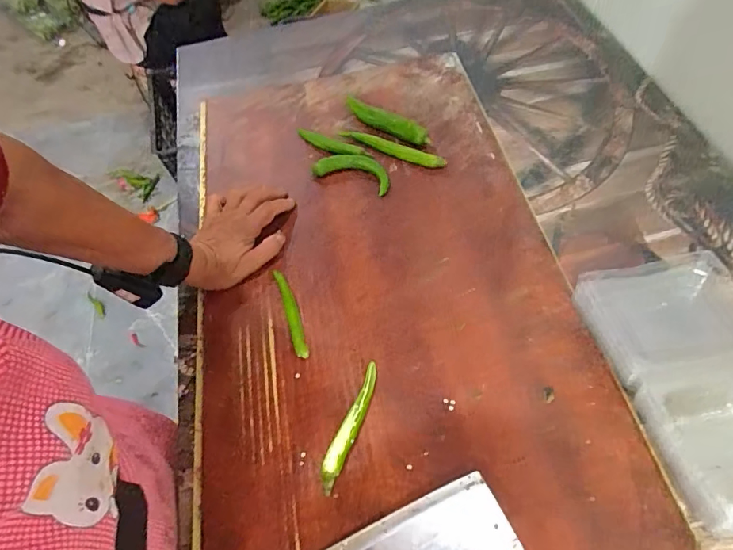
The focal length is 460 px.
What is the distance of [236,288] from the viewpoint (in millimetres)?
518

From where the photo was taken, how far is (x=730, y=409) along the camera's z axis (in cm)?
40.9

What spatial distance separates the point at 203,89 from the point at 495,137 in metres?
0.488

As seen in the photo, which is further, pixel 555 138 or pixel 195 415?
pixel 555 138

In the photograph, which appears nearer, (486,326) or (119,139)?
(486,326)

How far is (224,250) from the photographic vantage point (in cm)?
51.5

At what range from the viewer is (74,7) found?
2.102 meters

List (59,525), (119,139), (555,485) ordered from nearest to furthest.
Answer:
1. (59,525)
2. (555,485)
3. (119,139)

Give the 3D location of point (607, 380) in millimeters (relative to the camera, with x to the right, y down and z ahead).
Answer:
(229, 101, 438)

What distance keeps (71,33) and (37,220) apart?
2.351 meters

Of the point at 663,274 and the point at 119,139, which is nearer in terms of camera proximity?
the point at 663,274

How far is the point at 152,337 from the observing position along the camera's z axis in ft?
4.520

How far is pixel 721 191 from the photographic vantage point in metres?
0.575

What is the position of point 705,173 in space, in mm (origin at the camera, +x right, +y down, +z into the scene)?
(437, -130, 592)

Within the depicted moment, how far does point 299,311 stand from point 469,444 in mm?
217

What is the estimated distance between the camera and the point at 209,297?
0.518 m

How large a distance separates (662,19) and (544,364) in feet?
3.749

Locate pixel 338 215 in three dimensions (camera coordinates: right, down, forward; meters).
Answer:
(-0.035, -0.076, 0.582)

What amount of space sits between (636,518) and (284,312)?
369 mm

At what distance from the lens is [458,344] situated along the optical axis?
18.58 inches

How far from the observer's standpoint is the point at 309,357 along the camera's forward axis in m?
0.471

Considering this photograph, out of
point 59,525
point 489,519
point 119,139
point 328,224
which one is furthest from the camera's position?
point 119,139

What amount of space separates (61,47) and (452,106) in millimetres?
2271
